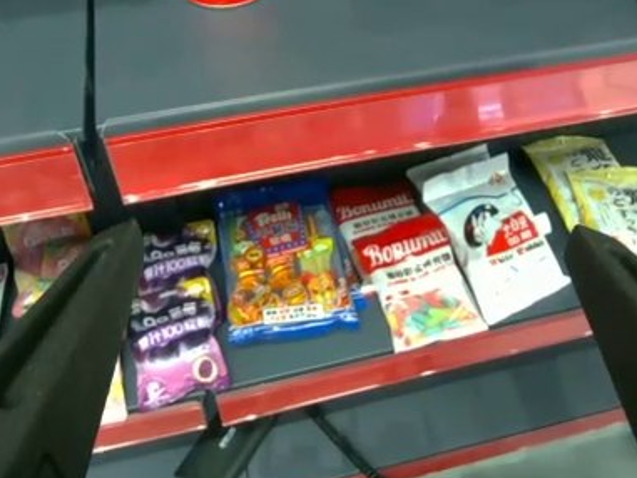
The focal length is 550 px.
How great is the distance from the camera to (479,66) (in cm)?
35.0

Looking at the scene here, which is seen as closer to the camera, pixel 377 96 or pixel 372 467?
pixel 377 96

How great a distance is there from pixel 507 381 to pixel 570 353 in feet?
0.50

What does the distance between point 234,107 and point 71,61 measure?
0.423 ft

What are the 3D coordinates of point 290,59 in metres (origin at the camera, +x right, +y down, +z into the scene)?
(-0.018, -0.116, 0.359)

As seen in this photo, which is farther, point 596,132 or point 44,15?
point 596,132

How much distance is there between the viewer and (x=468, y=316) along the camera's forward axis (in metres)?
0.70

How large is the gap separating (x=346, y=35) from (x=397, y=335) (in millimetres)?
417

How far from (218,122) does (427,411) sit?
2.846ft

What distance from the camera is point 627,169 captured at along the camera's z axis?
838 millimetres

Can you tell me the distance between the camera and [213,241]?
0.76 metres

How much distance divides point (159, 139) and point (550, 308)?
0.59 metres

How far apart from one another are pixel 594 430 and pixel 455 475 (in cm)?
31.6

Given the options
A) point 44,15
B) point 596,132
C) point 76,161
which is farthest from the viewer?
point 596,132

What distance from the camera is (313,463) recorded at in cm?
99.0

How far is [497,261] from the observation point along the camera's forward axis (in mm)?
724

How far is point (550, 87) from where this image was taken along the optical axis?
360mm

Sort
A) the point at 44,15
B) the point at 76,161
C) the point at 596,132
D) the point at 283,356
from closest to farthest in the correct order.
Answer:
1. the point at 76,161
2. the point at 44,15
3. the point at 283,356
4. the point at 596,132

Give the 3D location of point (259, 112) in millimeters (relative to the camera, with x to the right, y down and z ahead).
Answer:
(-35, -75, 332)

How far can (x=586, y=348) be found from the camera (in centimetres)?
110.5

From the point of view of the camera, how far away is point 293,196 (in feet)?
2.58

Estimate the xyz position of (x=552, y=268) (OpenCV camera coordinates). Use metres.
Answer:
(0.319, 0.041, 0.734)

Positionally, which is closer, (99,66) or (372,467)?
(99,66)
